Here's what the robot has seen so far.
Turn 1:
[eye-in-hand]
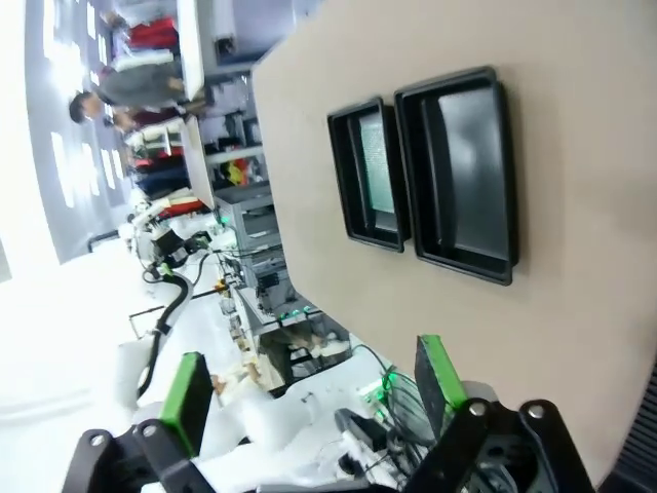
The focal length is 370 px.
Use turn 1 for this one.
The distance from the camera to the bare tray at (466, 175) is 351 mm.
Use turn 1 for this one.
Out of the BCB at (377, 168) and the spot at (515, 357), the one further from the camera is the BCB at (377, 168).
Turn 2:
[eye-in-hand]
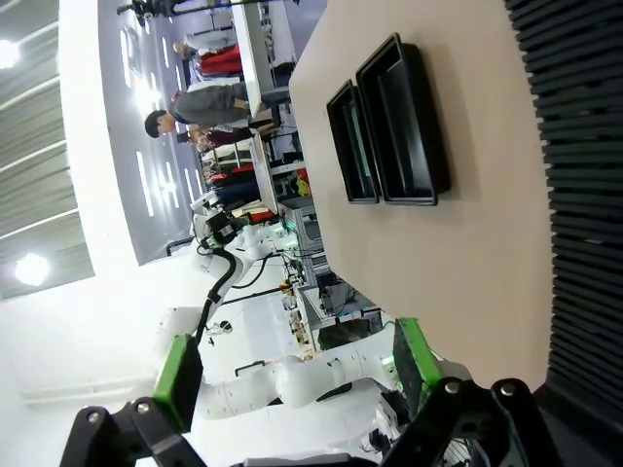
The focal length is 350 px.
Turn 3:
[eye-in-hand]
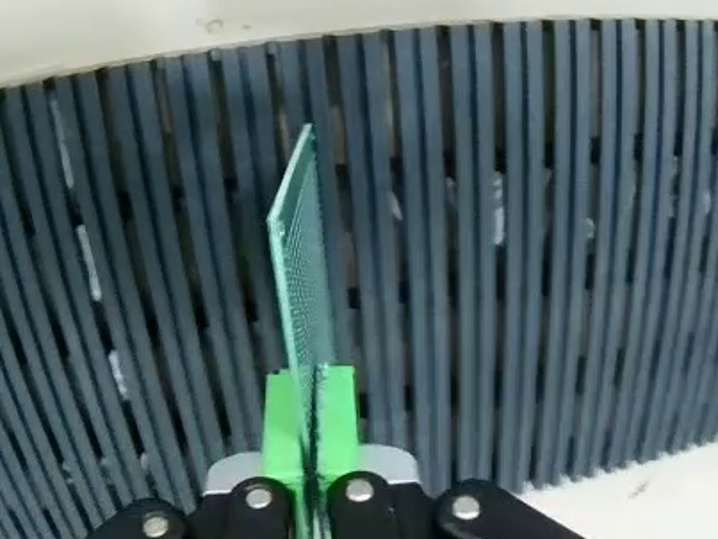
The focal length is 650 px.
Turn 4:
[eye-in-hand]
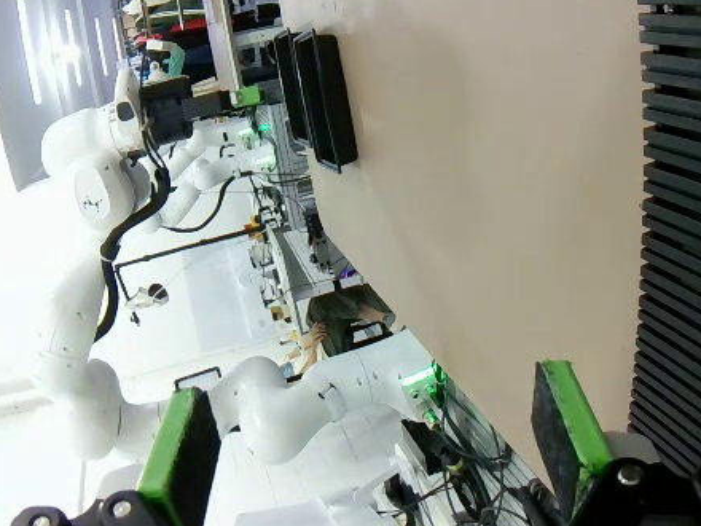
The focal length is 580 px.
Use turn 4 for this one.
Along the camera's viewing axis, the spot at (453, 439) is 1066 mm out.
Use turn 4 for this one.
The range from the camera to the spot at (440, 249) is 544 mm.
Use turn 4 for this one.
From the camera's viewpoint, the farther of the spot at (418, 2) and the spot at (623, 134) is the spot at (418, 2).
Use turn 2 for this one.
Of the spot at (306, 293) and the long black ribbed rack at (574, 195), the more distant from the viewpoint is the spot at (306, 293).
